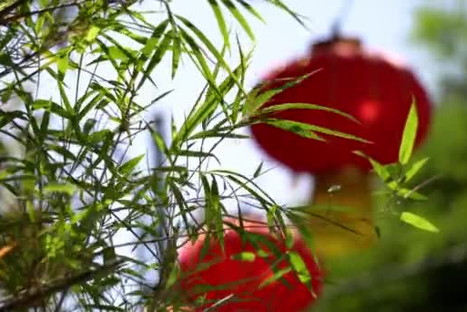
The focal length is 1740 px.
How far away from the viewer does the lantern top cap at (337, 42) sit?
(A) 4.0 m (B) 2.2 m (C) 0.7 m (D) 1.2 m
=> (A) 4.0 m
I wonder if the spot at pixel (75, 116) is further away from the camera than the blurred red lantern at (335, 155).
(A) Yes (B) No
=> (B) No
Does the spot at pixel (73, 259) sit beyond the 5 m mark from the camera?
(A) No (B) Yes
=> (A) No
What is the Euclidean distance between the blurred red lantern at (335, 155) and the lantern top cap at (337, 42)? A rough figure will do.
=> 0.3 m
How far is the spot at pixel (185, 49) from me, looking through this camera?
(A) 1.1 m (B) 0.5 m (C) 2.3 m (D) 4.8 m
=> (C) 2.3 m
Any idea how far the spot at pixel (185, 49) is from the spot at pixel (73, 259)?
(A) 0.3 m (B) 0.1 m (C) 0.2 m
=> (A) 0.3 m
